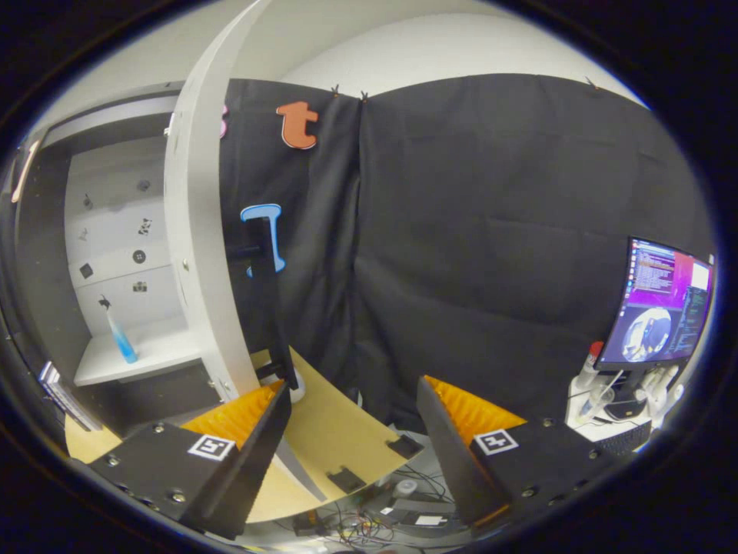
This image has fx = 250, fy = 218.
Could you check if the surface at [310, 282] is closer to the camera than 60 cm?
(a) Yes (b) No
(b)
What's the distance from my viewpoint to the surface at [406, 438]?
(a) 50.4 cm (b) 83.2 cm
(a)
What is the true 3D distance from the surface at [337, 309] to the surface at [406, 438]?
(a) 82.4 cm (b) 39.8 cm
(a)
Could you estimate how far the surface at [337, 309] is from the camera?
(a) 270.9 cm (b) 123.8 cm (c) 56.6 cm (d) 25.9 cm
(b)
